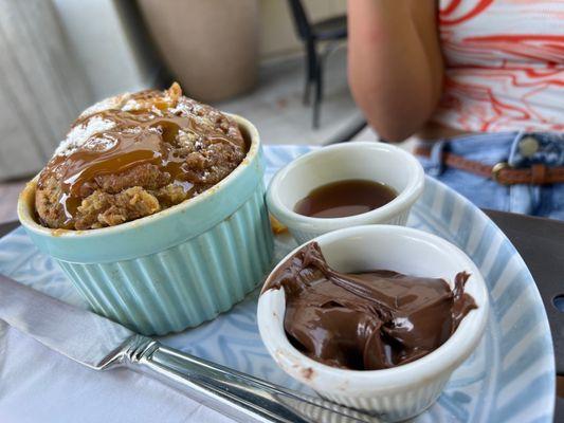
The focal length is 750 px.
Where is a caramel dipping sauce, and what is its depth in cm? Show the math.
Pixel: (345, 199)
Endpoints: (294, 206), (396, 191)
Span in the image = √((396 − 294)² + (206 − 191)²) = 103 px
Actual span ≈ 4.3 cm
Distance = focal length × actual span / span in the image = 750 × 4.3 / 103 = 31.3 cm
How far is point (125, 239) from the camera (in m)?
0.26
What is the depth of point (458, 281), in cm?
24.8
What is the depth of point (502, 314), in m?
0.27
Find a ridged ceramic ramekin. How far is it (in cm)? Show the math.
Pixel: (170, 253)
Endpoints: (71, 278), (268, 227)
Span in the image = √((268 − 71)² + (278 − 227)²) = 203 px
Actual span ≈ 7.6 cm
Distance = focal length × actual span / span in the image = 750 × 7.6 / 203 = 28.1 cm
